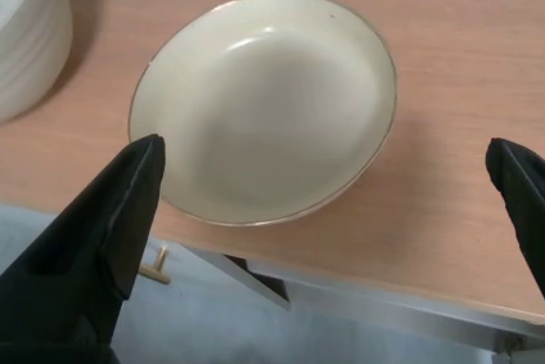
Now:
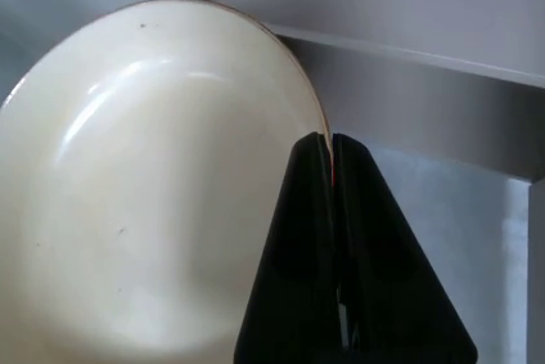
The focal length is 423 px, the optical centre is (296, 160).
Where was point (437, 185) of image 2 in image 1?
[420, 352]
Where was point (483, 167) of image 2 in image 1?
[455, 342]
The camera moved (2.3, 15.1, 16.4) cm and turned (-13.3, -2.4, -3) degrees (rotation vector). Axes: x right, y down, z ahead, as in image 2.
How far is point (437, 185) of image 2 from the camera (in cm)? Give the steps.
In image 1: (420, 352)
Lens distortion: small
Corrected for the turn = (420, 352) rotated by (13.3, 2.4, 3) degrees = (422, 251)
Shift in y = 251 - 185 = 66 px
Pixels from centre = 251 - 160 = 91 px
Depth = (focal length * move down - pixels from centre * move ahead) / shift = (423 * 15.1 - 91 * 16.4) / 66 = (6387.3 - 1492.4) / 66 = 4894.9 / 66 = 74.2 cm
